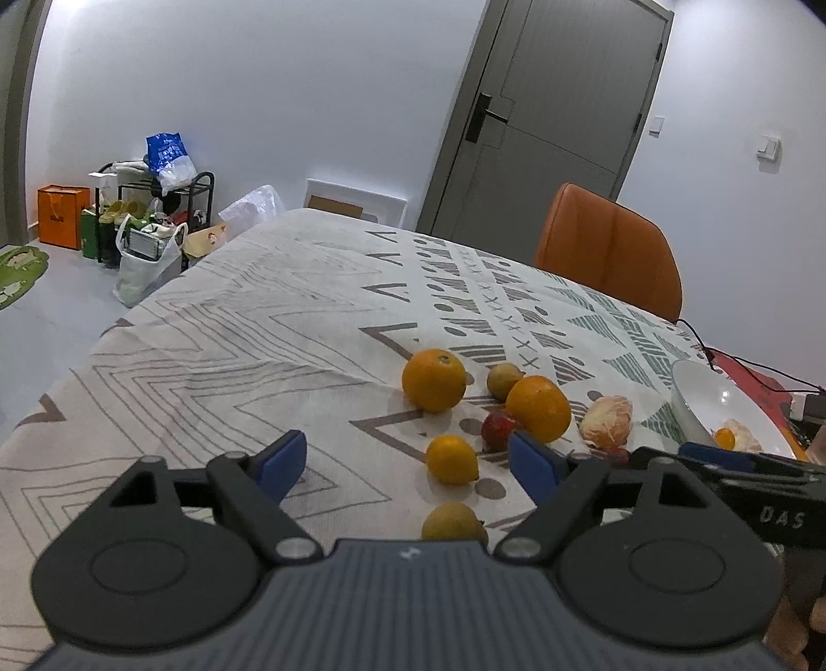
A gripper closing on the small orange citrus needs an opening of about 3 cm.
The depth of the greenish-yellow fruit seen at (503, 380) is 25 cm.
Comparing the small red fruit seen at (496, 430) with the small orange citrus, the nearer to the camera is the small orange citrus.
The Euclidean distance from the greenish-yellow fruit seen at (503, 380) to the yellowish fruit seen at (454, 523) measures 13 cm.
